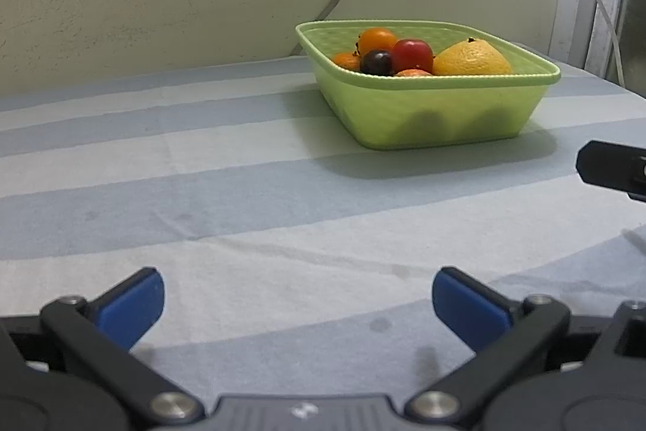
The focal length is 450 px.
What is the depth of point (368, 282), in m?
0.184
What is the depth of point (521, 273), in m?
0.185
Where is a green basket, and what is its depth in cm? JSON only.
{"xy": [431, 112], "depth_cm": 26.2}
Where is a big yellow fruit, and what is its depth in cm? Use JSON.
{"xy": [473, 59], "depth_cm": 27.4}
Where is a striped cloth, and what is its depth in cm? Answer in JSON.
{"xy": [175, 177], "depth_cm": 25.4}
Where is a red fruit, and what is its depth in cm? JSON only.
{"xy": [413, 53], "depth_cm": 28.5}
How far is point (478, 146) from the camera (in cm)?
28.9
